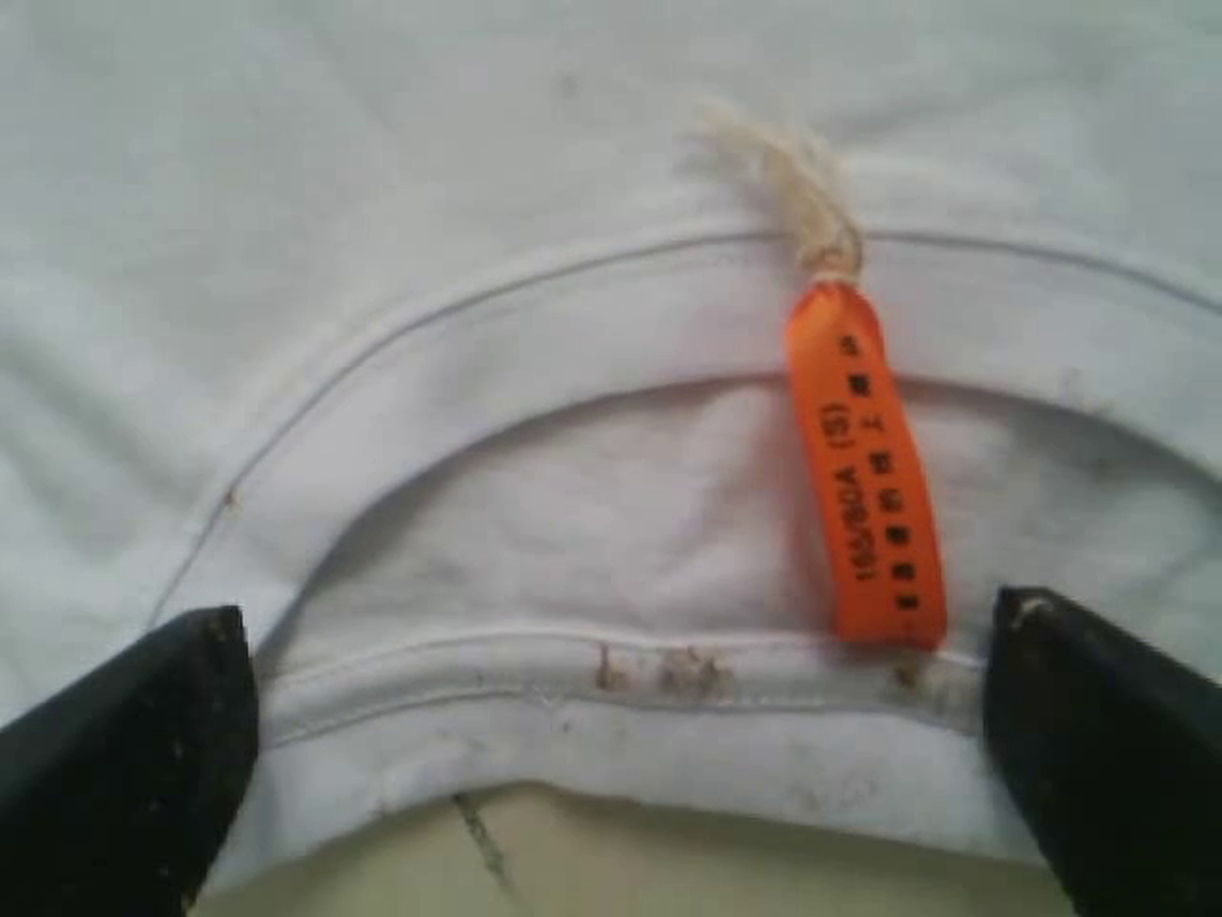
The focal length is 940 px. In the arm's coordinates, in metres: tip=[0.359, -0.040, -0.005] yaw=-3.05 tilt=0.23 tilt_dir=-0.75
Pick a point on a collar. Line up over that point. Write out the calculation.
Collar: at (575, 381)
Going straight down, the gripper lands at: (633, 628)
Offset right in the image: about -0.008 m
Offset up in the image: about 0.035 m
Image right, in the arm's axes = (cos(yaw), sin(yaw)) = (cos(-3.05), sin(-3.05)) = (-0.996, -0.091)
Image up, in the arm's axes = (-sin(yaw), cos(yaw)) = (0.091, -0.996)
Move = offset right * image right + offset up * image up = -0.008 * (-0.996, -0.091) + 0.035 * (0.091, -0.996) = (0.011, -0.034) m
Target = tip + move = (0.359, -0.040) + (0.011, -0.034) = (0.370, -0.074) m
Length of the move = sqrt(0.011^2 + (-0.034)^2) = 0.036 m
Lined up before the move (within 0.02 m)? 0.036 >= 0.02, so no
